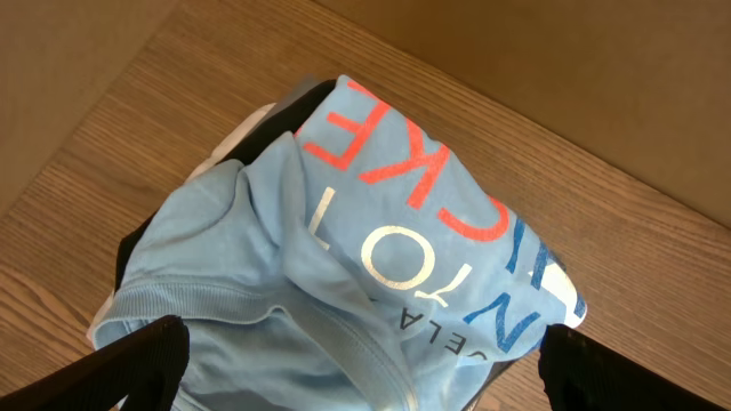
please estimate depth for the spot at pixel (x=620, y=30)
24 centimetres
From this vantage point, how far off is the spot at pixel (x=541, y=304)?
22 centimetres
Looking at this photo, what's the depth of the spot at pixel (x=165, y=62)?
37 centimetres
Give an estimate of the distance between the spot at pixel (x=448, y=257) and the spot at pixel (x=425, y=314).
4 centimetres
